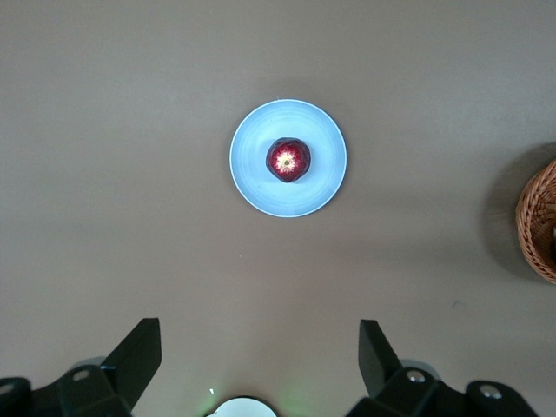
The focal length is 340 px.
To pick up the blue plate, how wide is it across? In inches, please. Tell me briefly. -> About 7.8 inches, judging by the image.
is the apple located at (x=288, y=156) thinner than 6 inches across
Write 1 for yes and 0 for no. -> 1
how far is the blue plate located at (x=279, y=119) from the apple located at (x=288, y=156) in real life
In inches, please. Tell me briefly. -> roughly 3.9 inches
